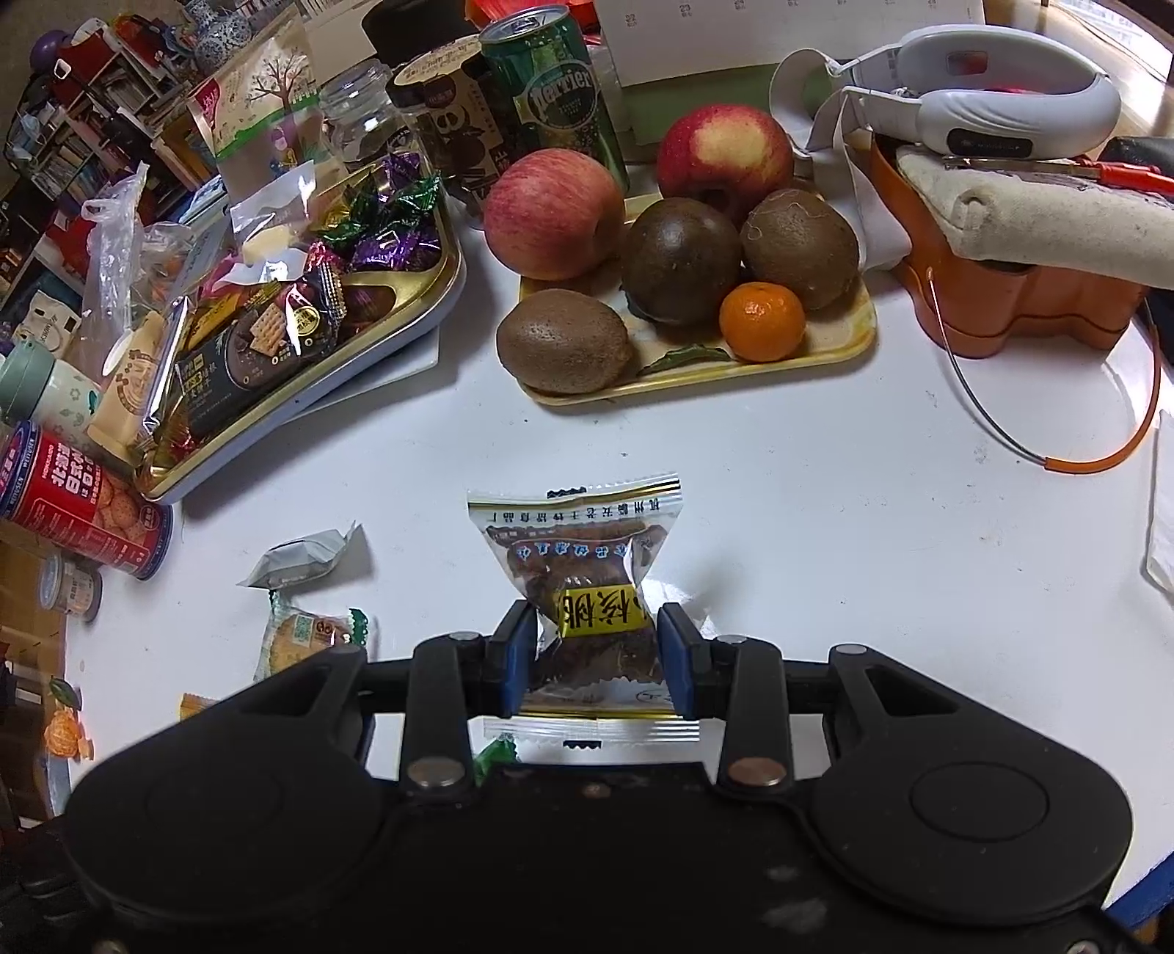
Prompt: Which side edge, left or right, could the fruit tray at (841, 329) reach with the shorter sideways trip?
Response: right

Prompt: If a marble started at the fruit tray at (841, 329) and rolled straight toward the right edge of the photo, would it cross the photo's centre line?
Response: no

